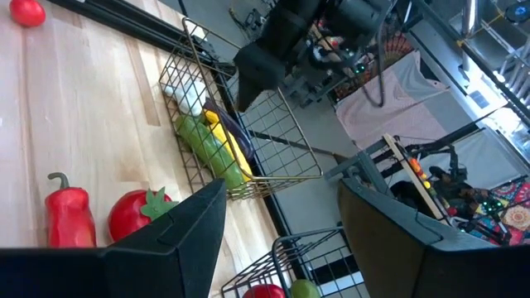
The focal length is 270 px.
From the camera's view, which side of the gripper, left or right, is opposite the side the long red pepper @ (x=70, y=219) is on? right
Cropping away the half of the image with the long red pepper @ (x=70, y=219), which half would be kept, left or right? right
